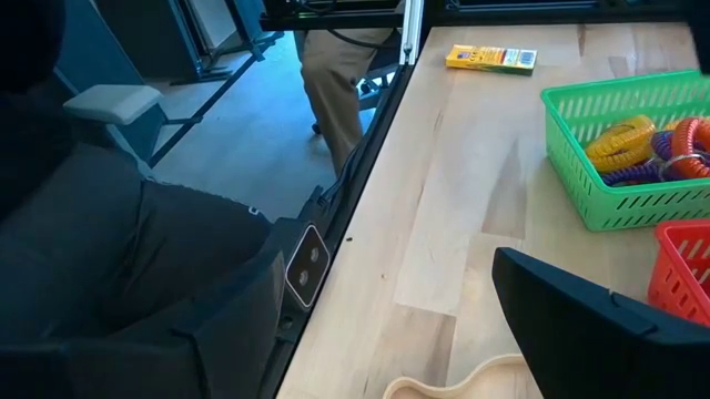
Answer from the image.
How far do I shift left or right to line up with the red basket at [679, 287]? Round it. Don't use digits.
fifteen centimetres right

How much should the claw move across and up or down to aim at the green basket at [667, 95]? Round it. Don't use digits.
twenty-three centimetres right, three centimetres up

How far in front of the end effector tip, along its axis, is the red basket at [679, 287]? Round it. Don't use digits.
five centimetres

